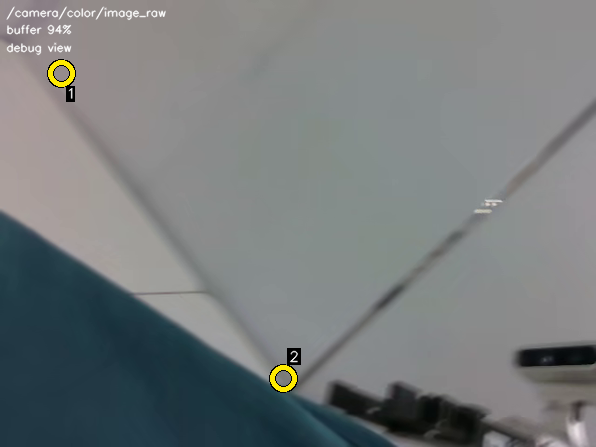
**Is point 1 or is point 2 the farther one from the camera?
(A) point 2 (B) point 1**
B

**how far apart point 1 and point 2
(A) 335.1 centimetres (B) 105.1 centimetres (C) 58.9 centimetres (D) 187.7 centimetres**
C

